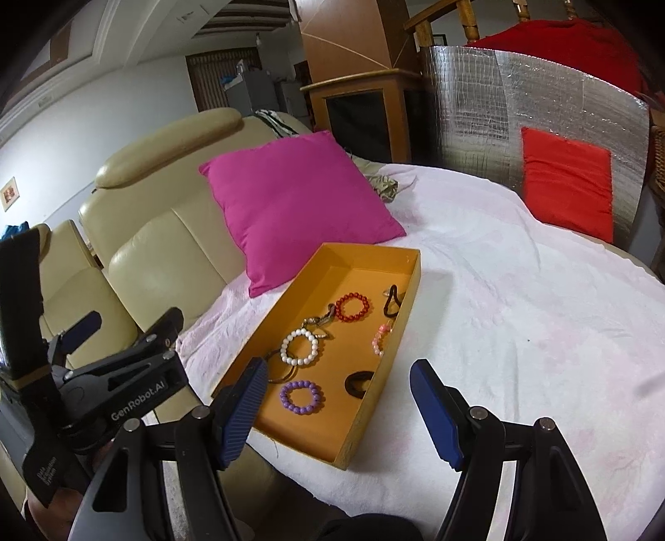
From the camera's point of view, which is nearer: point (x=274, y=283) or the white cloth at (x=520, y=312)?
white cloth at (x=520, y=312)
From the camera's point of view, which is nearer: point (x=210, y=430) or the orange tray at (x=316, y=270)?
point (x=210, y=430)
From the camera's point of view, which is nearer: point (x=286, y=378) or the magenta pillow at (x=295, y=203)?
point (x=286, y=378)
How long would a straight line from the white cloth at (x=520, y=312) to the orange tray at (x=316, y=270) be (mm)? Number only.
390
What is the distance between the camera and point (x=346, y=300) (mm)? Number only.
458
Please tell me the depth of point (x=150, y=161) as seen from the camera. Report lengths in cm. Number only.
49.0
